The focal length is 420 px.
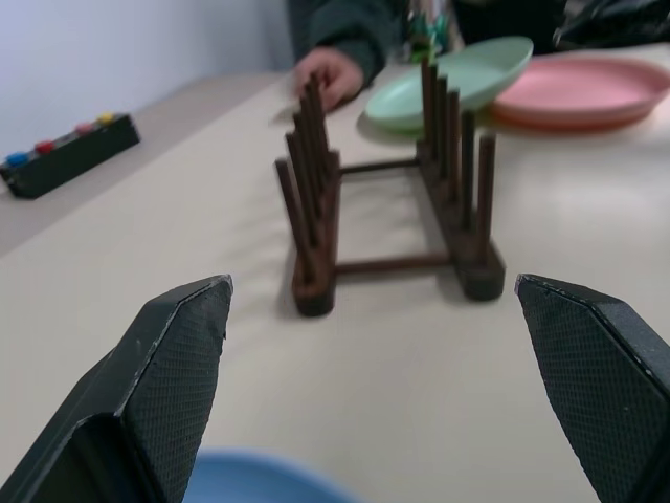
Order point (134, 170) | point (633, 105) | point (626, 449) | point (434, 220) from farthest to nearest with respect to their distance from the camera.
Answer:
point (134, 170) > point (633, 105) > point (434, 220) > point (626, 449)

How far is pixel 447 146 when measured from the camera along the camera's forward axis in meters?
0.298

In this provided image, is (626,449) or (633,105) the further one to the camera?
(633,105)

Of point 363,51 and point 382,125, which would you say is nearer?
point 382,125

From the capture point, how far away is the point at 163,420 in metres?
0.065

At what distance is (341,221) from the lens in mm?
321

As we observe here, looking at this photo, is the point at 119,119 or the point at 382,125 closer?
the point at 382,125

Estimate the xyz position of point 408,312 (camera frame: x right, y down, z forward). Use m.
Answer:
(0.041, 0.033, 0.232)

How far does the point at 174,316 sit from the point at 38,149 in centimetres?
56.2

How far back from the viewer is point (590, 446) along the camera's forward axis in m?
0.073

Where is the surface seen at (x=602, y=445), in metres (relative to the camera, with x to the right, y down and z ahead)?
(0.046, 0.033, 0.070)

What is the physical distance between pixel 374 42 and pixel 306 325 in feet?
1.714

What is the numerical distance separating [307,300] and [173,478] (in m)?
0.174

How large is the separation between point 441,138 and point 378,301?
14.5 cm

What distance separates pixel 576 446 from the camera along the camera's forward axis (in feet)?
0.255

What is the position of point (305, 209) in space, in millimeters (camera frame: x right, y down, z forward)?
(-19, -29, 265)

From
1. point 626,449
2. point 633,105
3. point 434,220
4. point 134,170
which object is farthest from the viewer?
point 134,170

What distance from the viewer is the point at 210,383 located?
0.279 feet

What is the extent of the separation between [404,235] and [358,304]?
0.248 ft

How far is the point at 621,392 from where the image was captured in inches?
2.57

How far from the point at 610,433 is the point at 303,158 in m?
0.232

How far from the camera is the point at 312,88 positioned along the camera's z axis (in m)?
0.337

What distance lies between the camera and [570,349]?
3.16 inches
